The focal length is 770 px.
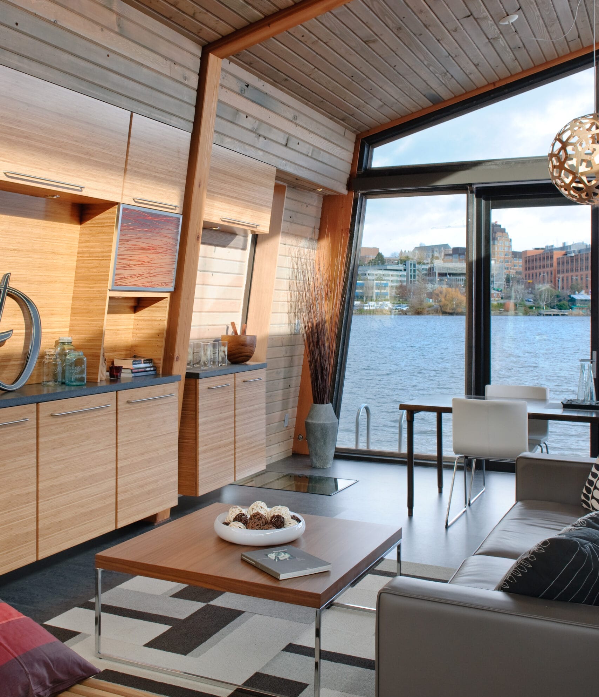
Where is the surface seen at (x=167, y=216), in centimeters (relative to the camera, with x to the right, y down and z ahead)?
(-76, -76, 445)

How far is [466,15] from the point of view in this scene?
16.3 ft

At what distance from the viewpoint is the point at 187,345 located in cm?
476

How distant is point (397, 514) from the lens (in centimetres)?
493

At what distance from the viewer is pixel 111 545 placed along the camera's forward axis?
4.30 metres

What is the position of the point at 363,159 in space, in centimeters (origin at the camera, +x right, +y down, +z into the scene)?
(56, -164, 677)

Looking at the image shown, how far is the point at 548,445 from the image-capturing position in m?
6.03

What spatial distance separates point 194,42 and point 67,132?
3.65ft

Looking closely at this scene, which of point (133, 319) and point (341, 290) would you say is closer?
point (133, 319)

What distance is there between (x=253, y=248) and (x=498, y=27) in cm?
238

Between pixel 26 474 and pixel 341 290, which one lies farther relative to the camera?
pixel 341 290

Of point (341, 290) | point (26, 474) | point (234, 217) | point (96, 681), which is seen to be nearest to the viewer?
point (96, 681)

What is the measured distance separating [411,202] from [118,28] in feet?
11.5

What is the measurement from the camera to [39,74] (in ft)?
11.3

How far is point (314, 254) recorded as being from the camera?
689cm

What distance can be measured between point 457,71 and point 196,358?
2.90 metres

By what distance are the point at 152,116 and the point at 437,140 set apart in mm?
3120

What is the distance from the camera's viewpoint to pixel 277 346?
6.55 metres

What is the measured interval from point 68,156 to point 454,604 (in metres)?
2.86

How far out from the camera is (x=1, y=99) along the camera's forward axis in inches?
129

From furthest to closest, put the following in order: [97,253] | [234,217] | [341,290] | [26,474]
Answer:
[341,290] → [234,217] → [97,253] → [26,474]

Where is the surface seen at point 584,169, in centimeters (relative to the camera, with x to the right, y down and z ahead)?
(132, -83, 363)

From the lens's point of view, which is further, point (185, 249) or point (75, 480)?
point (185, 249)
